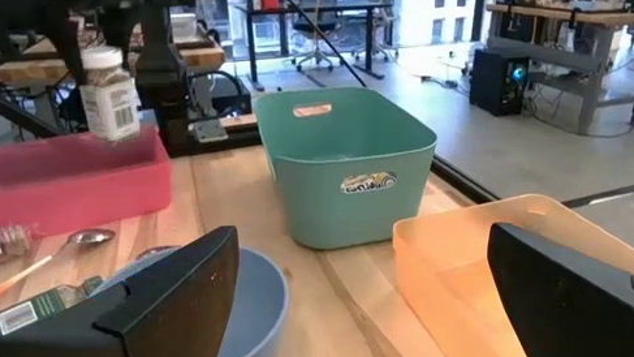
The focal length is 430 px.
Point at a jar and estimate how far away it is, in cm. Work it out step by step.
Pixel: (108, 91)
Edge pixels: (98, 47), (119, 140)
Span in the image = √((119 - 98)² + (140 - 47)²) = 95 px
Physical span ≈ 10.8 cm
Distance = focal length · physical span / span in the image = 430 · 10.8 / 95 = 48.9 cm
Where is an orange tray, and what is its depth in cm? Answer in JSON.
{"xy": [444, 304], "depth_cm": 33.5}
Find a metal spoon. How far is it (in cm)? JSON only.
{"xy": [89, 237], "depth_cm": 49.4}
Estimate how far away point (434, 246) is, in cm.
42.0
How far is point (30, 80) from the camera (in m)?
1.477
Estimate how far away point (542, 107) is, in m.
3.609
